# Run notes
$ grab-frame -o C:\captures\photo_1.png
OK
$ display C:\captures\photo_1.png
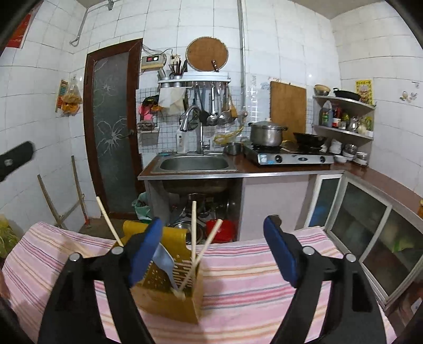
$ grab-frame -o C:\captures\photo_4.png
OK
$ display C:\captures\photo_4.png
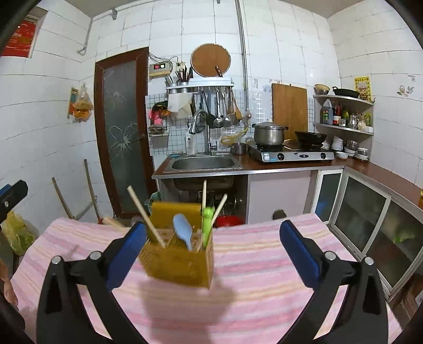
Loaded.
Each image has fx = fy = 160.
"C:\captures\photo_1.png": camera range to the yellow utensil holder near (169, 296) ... 15.3 cm.
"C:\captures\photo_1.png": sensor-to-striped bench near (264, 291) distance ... 25.2 cm.
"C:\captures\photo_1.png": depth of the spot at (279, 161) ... 100.5 cm.
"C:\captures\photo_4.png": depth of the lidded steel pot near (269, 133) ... 112.5 cm.
